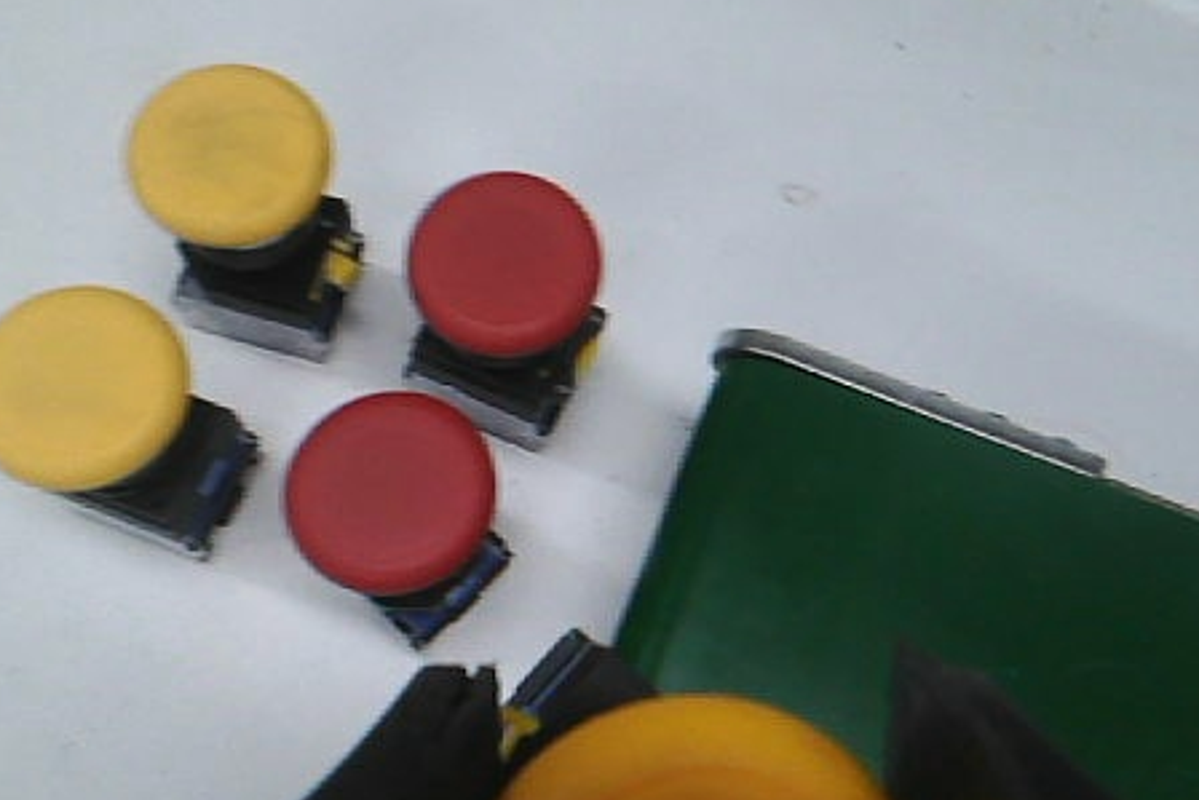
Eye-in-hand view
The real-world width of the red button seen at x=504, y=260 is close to 1.4 inches.
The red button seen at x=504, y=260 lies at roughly 9.9 inches from the camera.
